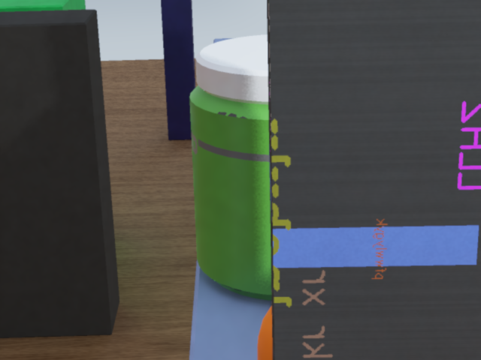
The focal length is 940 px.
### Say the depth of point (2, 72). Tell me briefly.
Somewhere near 1.95 metres.

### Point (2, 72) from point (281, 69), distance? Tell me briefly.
Roughly 1.83 metres.

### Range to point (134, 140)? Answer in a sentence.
The camera is 3.57 metres from point (134, 140).

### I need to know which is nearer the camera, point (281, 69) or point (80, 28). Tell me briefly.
Should be point (281, 69).

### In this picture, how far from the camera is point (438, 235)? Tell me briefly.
Somewhere near 0.21 metres.

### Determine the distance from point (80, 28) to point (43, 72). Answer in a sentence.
I get 0.12 metres.

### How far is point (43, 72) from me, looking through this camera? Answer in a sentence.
It's roughly 1.95 metres from the lens.

